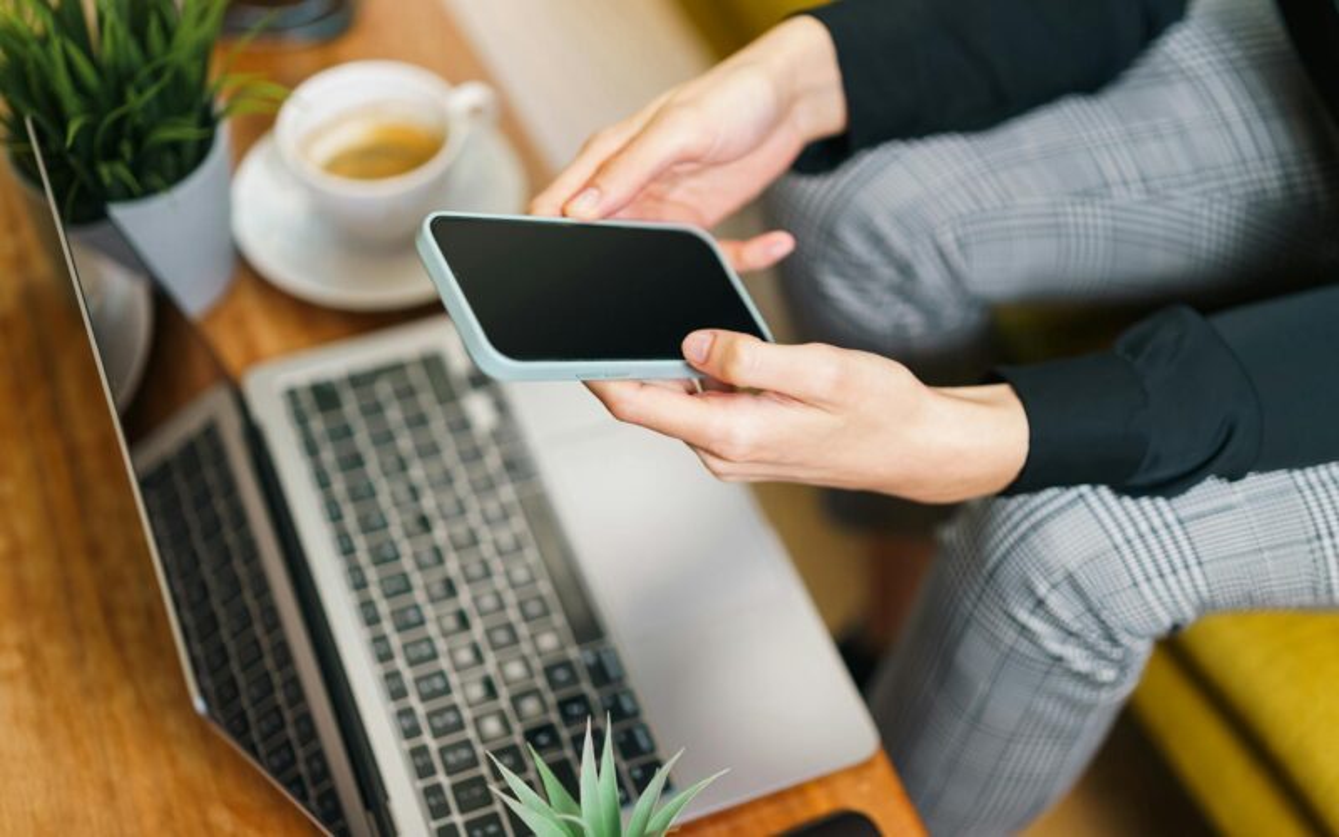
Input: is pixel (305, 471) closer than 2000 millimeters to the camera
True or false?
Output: True
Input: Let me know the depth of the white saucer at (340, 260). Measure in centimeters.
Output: Approx. 106.2 centimeters
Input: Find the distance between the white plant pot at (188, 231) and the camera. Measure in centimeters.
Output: Approx. 99.7 centimeters
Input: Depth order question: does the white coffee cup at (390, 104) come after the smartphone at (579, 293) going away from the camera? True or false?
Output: True
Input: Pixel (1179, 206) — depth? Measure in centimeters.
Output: Approx. 109.4 centimeters
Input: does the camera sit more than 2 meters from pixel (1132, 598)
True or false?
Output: False
